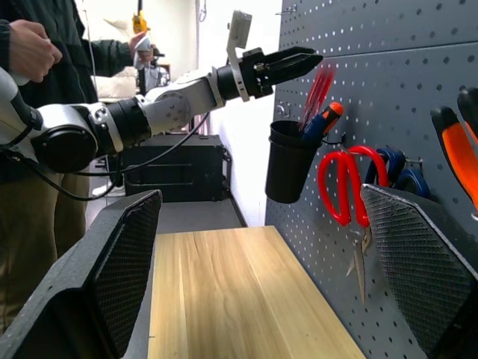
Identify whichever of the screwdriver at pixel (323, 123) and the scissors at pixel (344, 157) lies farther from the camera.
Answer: The screwdriver.
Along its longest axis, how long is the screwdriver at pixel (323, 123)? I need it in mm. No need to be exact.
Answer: Approx. 68 millimetres.
